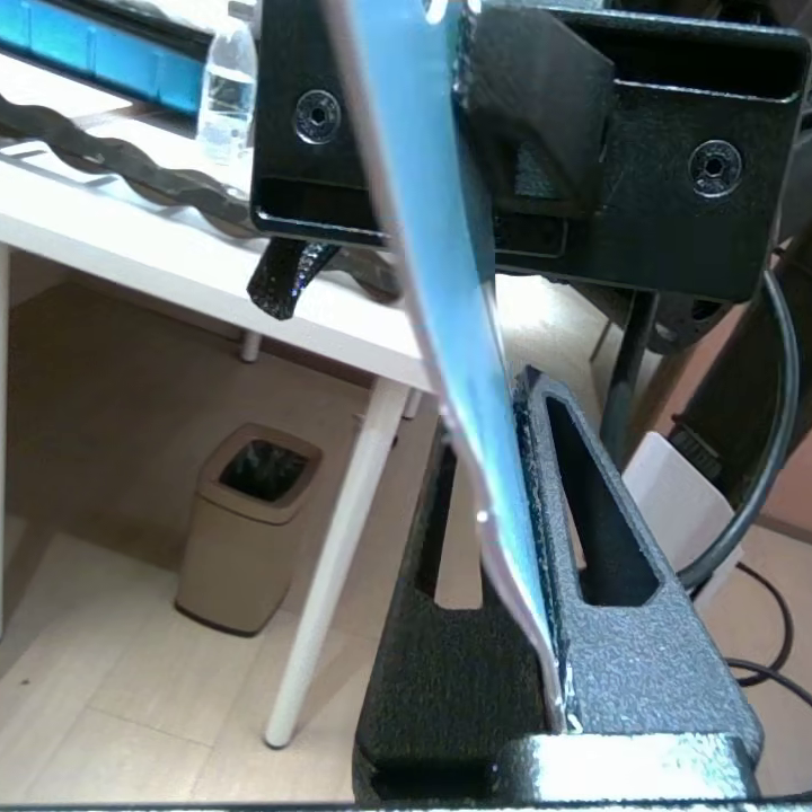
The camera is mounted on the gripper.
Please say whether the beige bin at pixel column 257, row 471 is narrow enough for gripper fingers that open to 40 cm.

Yes

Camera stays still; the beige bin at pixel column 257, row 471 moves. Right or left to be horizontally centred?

Right

